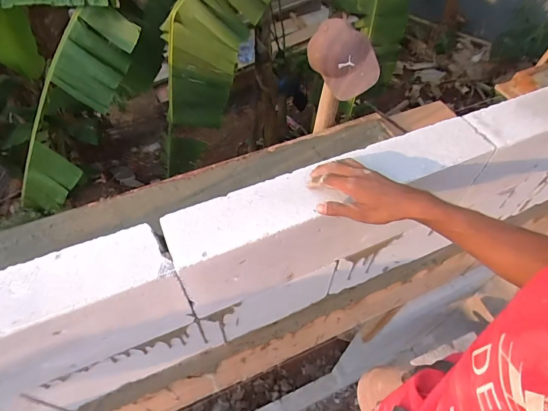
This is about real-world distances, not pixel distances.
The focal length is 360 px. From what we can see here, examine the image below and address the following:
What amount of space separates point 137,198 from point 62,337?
0.68m

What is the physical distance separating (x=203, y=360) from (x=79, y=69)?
1.62 m

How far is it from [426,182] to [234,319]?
45.3 cm

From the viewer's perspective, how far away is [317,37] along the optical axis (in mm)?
1125

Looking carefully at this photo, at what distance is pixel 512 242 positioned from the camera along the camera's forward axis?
1.510 feet

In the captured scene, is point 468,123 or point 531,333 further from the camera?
point 468,123

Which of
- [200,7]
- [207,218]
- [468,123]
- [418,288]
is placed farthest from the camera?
[200,7]

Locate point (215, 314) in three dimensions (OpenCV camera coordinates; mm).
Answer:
(-109, 204, 683)

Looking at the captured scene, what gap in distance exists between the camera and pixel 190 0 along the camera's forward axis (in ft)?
5.01

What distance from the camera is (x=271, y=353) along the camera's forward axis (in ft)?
3.25

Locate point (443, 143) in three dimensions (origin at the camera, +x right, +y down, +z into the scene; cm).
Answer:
(31.3, -11.3, 67.1)

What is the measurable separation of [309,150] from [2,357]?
39.23 inches

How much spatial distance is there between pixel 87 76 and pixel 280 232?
1.74 meters

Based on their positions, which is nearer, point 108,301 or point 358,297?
point 108,301

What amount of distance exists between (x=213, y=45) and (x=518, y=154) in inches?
52.19

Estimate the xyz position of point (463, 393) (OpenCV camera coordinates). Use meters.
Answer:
(0.171, 0.170, 0.329)

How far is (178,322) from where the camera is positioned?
0.64m

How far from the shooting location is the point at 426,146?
66.5 centimetres

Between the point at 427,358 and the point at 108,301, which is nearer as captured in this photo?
the point at 108,301

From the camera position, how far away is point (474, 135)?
2.268ft

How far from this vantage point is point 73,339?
53.8 centimetres

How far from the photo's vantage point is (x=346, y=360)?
2.42 metres

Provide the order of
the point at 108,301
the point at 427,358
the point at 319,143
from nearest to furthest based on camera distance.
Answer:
the point at 108,301 < the point at 319,143 < the point at 427,358
